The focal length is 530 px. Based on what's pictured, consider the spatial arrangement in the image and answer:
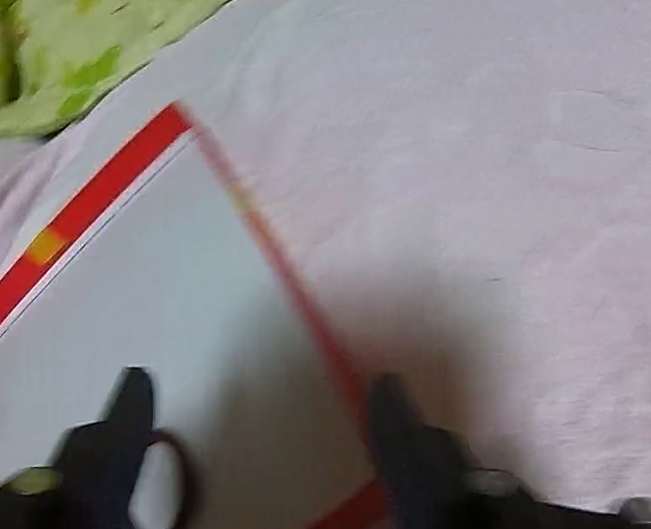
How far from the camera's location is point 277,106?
0.999 ft

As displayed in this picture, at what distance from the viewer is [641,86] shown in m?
0.181

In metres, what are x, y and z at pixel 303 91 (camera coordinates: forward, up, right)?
(0.299, 0.101, -0.012)

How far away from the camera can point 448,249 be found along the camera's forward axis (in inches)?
7.64

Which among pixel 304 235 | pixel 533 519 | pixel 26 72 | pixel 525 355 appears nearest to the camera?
pixel 533 519

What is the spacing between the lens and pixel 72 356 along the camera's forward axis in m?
0.272

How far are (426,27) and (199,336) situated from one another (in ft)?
0.672

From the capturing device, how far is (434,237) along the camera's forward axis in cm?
20.0

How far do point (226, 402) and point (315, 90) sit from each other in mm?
184

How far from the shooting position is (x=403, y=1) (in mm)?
300

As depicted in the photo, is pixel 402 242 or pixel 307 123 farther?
pixel 307 123

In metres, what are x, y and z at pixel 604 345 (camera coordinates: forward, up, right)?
(0.147, -0.025, 0.087)

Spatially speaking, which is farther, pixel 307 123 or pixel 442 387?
pixel 307 123

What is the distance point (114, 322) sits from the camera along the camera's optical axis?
0.267 m

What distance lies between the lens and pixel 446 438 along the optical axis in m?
0.092

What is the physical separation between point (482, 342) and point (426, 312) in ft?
0.080

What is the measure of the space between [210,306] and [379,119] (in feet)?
0.397

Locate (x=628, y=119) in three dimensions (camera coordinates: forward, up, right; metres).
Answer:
(0.178, 0.054, 0.121)

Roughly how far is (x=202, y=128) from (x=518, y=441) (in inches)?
10.78

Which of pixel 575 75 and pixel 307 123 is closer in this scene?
pixel 575 75

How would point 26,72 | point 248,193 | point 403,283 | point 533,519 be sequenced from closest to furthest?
point 533,519, point 403,283, point 248,193, point 26,72

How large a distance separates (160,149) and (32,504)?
0.278 m

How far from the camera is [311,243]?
0.231 meters
